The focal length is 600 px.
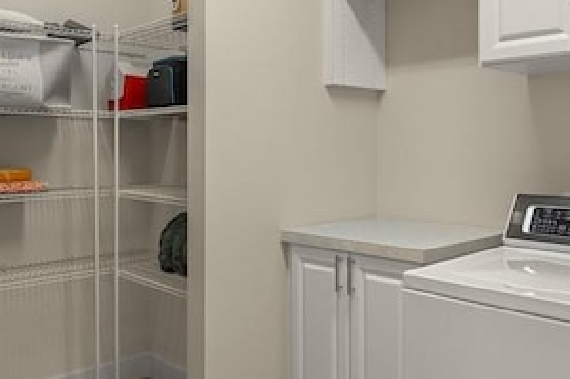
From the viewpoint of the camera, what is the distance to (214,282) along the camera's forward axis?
84.5 inches

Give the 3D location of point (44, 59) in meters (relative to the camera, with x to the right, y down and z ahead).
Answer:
(-0.98, -0.54, 2.56)

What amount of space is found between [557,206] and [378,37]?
1136mm

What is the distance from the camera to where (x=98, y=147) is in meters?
2.90

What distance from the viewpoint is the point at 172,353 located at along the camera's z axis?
3.19 m

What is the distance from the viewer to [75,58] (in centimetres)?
277

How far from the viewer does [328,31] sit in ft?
7.94

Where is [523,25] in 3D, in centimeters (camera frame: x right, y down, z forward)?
(73, -50, 173)

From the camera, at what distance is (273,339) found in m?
2.34

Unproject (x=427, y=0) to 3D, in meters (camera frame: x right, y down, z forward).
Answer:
(0.60, -0.79, 2.41)

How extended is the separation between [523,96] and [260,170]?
1019 mm

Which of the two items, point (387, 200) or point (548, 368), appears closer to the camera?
point (548, 368)

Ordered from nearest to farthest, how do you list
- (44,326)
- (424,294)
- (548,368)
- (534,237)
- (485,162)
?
1. (548,368)
2. (424,294)
3. (534,237)
4. (485,162)
5. (44,326)

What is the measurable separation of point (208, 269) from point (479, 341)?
1.02 metres

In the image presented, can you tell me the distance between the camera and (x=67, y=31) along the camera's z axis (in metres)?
2.66

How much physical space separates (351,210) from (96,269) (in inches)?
46.9

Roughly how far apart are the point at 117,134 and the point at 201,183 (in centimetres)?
76

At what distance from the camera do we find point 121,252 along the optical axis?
3.14 m

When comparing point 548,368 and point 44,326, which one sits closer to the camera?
point 548,368

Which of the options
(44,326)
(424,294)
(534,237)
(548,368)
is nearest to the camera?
(548,368)

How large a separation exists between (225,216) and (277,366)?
2.12ft

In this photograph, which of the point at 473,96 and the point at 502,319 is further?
the point at 473,96

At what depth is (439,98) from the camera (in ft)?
7.90
